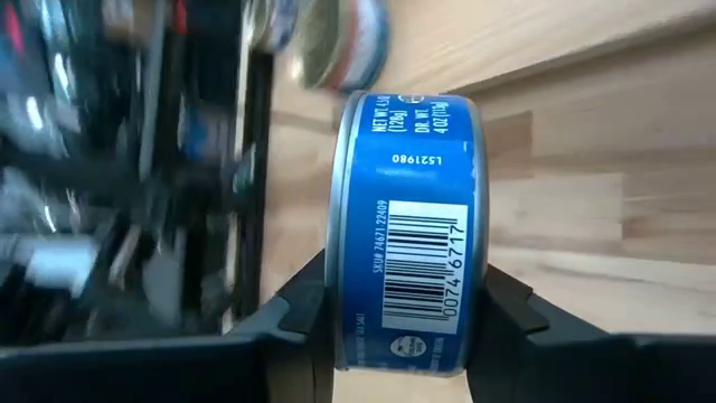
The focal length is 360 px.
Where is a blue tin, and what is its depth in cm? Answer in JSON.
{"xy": [407, 228], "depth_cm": 7.7}
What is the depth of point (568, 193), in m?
0.21
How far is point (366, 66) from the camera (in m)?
0.30
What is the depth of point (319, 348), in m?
0.07
